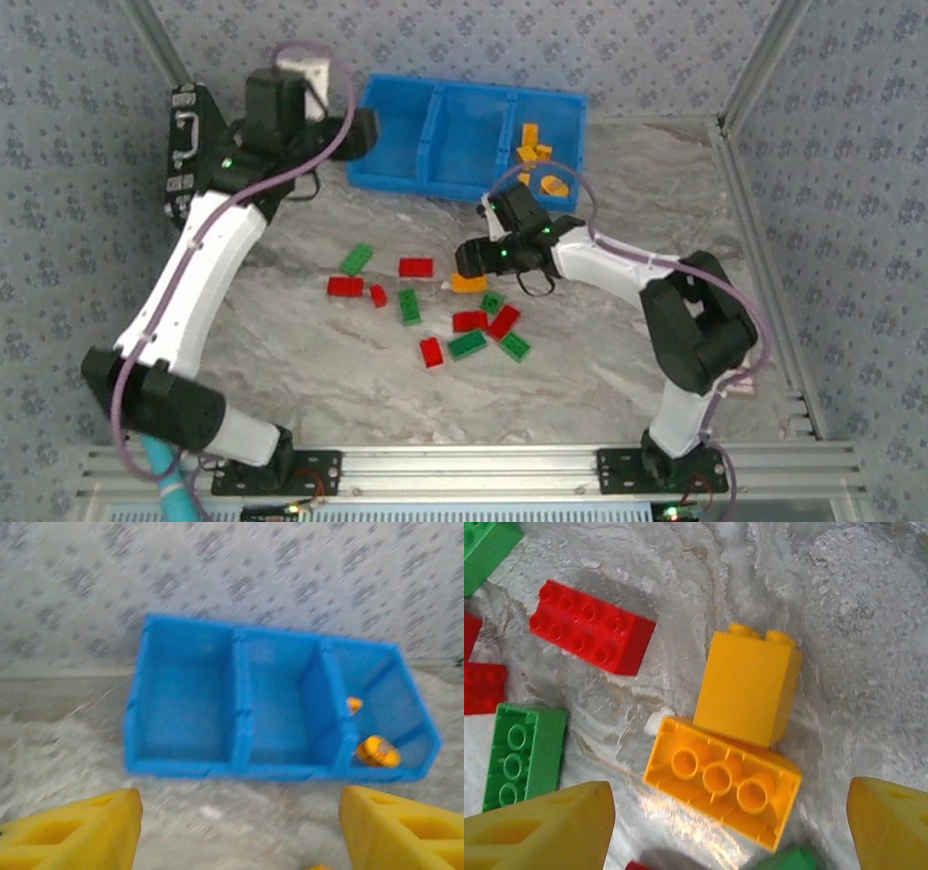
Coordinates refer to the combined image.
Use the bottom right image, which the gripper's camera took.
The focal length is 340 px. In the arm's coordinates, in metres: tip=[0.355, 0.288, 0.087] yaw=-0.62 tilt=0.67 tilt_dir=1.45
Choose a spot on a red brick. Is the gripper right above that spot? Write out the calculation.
Red brick: at (593, 627)
Where the gripper would land: (771, 770)
Error right in the image: about -0.088 m
Error up in the image: about 0.067 m
Image right, in the arm's axes = (cos(yaw), sin(yaw)) = (cos(-0.62), sin(-0.62)) = (0.814, -0.581)
Image up, in the arm's axes = (-sin(yaw), cos(yaw)) = (0.581, 0.814)
Move = error right * image right + error up * image up = -0.088 * (0.814, -0.581) + 0.067 * (0.581, 0.814) = (-0.033, 0.106) m
New position = tip + move = (0.355, 0.288) + (-0.033, 0.106) = (0.322, 0.394) m
Length of the move = sqrt((-0.033)^2 + 0.106^2) = 0.111 m
Lined up (within 0.02 m)? 0.111 >= 0.02, so no
